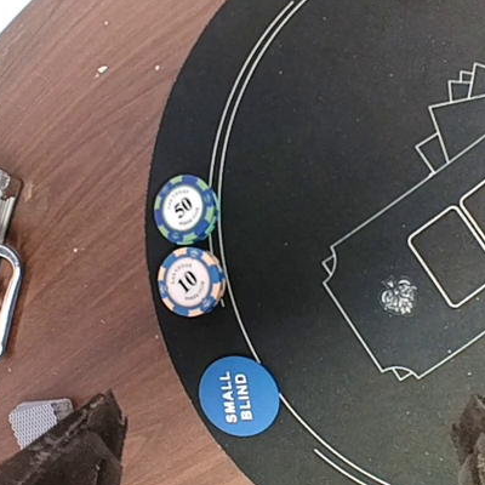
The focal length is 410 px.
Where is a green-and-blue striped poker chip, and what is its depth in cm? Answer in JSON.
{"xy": [186, 201], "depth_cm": 23.5}
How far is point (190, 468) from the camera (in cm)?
22.1
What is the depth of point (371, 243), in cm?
21.5
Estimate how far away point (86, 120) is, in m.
0.283
